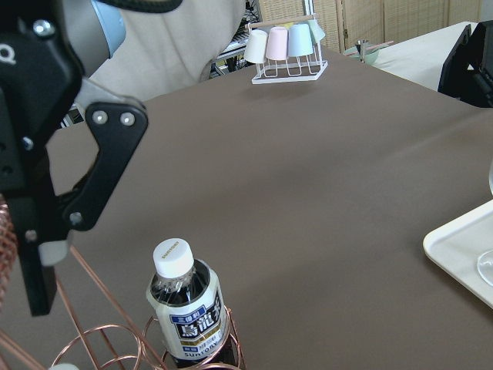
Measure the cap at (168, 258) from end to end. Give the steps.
Actual size ~ 3.0 cm
Edge pixels: (155, 262), (191, 253)
Size in the image = sqrt((191 - 155)**2 + (262 - 253)**2) = 37 px
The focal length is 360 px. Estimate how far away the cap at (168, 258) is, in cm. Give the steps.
Distance from the camera = focal length * actual size / size in the image = 360 * 3.0 / 37 = 29.2 cm
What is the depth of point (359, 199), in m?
0.609
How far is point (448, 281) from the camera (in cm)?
44.5
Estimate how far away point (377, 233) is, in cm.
53.6
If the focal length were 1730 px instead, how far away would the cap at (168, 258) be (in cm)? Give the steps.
Distance from the camera = focal length * actual size / size in the image = 1730 * 3.0 / 37 = 140.3 cm
